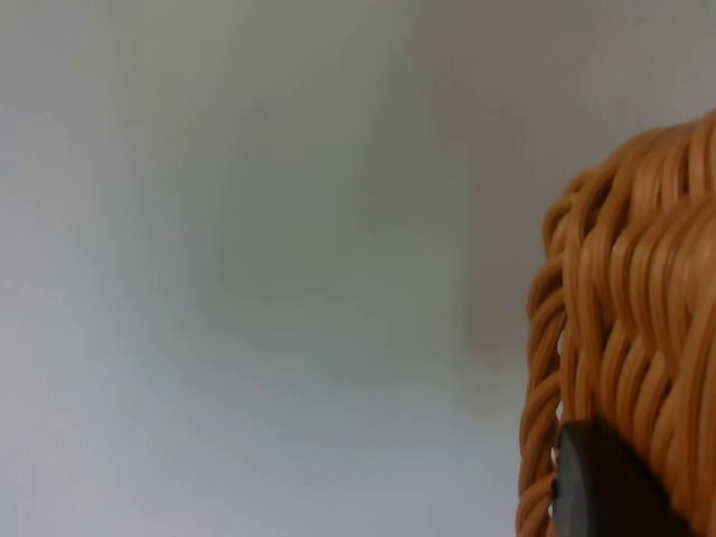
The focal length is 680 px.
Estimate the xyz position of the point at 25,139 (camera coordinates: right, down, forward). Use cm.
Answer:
(-8.7, -3.7, 18.0)

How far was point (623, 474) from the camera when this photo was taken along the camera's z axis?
0.119 meters

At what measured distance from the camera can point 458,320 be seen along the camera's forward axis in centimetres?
26.1

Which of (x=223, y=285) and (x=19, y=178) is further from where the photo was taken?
(x=223, y=285)

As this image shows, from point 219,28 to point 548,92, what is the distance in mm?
126

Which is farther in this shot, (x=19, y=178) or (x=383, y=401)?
(x=383, y=401)

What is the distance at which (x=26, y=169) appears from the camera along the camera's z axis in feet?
0.595

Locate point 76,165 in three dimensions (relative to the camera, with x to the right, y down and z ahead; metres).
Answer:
(-0.077, -0.031, 0.187)

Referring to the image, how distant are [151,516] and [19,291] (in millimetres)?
83

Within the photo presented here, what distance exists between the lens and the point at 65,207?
0.616 feet

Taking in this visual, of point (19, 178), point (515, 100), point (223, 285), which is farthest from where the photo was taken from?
point (515, 100)

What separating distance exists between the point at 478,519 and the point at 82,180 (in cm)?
20.5

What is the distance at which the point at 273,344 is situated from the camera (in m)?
0.227

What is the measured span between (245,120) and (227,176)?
0.057 ft

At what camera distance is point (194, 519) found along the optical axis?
0.745 ft

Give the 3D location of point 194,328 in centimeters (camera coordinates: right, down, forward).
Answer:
(-5.2, 1.5, 21.2)

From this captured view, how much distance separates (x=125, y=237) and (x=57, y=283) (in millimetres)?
22

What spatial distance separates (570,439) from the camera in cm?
12.8

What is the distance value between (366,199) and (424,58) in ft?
0.166

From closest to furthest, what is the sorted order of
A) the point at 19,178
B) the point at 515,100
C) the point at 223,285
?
the point at 19,178 < the point at 223,285 < the point at 515,100

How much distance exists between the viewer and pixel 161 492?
22.0cm

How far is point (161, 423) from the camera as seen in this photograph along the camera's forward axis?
0.214m

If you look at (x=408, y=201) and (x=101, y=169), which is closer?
(x=101, y=169)
